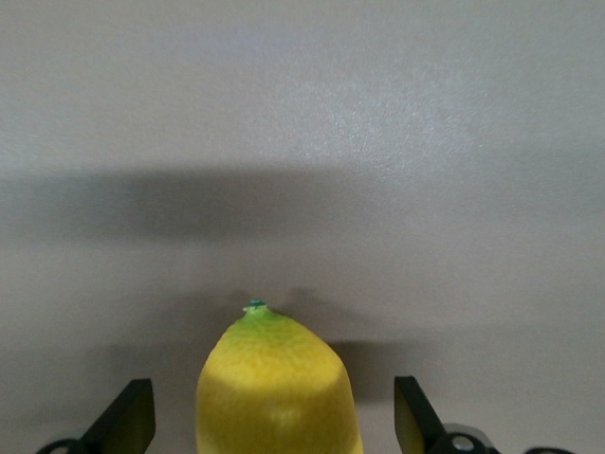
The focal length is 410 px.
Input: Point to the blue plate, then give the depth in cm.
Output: No blue plate in view, so I can't say.
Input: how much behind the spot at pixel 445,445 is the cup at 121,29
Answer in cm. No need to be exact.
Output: I can't find the cup in this picture.
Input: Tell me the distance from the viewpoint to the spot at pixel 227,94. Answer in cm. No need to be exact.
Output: 17 centimetres
